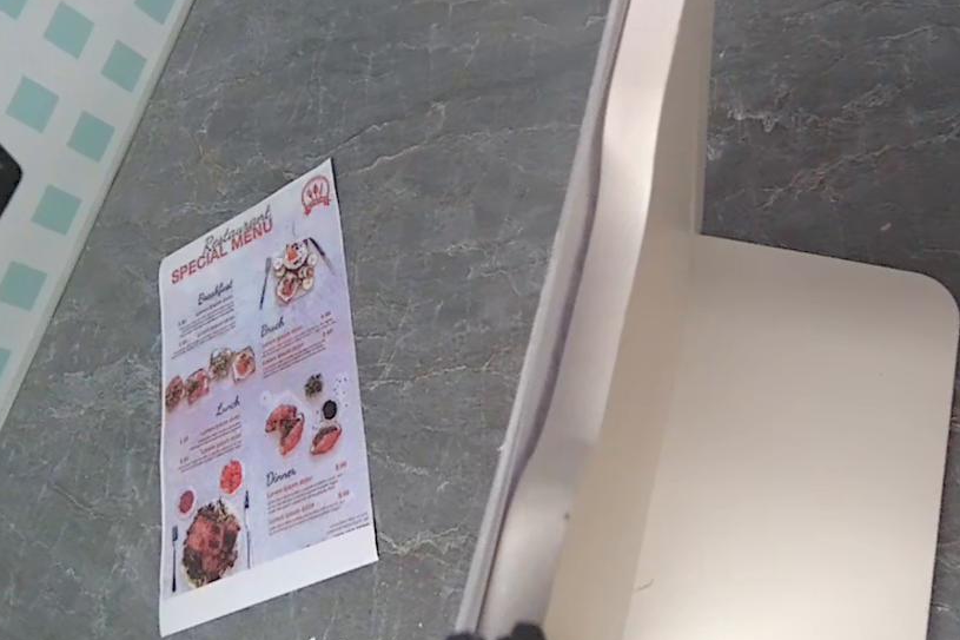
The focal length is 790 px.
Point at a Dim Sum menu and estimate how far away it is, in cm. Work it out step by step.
Position in the image: (269, 515)
Edges: (231, 219), (269, 598)
Size in the image = sqrt((269 - 231)^2 + (598 - 219)^2) = 381 px
Actual size ≈ 20.7 cm
Depth = focal length * actual size / size in the image = 790 * 20.7 / 381 = 42.9 cm
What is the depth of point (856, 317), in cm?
29.5
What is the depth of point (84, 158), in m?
0.63
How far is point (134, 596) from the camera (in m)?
0.43
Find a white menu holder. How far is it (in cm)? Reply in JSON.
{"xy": [709, 529], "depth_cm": 29.5}
